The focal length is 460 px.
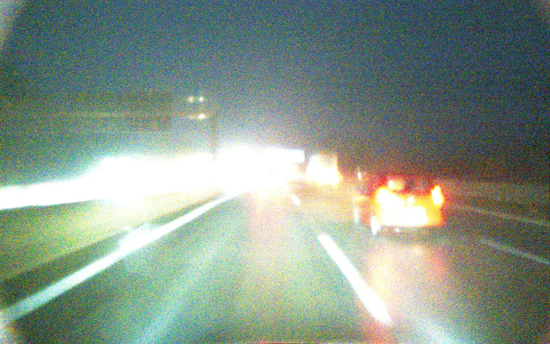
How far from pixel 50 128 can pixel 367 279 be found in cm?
4022

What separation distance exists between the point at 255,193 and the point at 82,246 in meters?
25.5

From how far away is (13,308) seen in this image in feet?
16.6

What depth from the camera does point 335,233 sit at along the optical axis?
11.4 meters

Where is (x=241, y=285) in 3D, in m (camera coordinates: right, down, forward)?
(-0.51, 1.50, 6.25)

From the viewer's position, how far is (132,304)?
17.9ft

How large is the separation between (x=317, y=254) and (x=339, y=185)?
55.2 metres

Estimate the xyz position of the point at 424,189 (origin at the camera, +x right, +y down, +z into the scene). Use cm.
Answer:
(301, 40, 962)

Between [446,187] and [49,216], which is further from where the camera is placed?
[446,187]

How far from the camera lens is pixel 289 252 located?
8.88m

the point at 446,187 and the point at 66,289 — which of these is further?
the point at 446,187

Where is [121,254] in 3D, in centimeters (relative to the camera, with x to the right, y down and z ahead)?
(-287, 148, 838)

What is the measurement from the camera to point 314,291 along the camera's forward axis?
6067 millimetres

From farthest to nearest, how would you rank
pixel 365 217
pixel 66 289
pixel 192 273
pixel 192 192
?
pixel 192 192, pixel 365 217, pixel 192 273, pixel 66 289

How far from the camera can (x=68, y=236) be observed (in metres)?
8.66

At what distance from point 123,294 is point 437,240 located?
6.27 meters

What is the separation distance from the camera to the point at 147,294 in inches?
228

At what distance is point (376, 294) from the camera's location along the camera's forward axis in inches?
229

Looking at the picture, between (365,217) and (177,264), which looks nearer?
(177,264)

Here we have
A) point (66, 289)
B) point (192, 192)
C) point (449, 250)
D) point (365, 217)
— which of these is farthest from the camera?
point (192, 192)

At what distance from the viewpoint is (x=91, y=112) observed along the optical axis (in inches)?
1542

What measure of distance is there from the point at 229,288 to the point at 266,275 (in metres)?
0.95

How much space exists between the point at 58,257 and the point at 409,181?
684 centimetres
